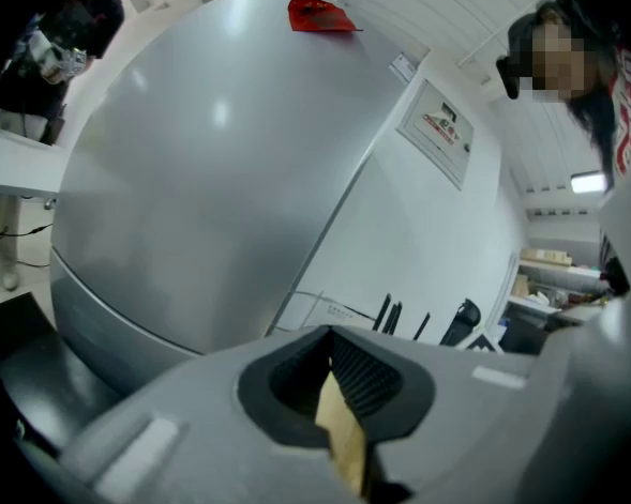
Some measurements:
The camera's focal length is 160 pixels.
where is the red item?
It's on the big shiny grey surface, near its top edge in the view.
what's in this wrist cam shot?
A fisheye view of a room with a big shiny grey surface, a white wall with a framed sign, shelves in the back, and a black ribbed gripper in front with something tan between its jaws.
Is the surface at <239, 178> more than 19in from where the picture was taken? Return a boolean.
False
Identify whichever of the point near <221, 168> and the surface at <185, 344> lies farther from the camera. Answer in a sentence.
It's the surface at <185, 344>.
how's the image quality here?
Usable but a bit soft, with strong fisheye distortion and some glare on the shiny surface.
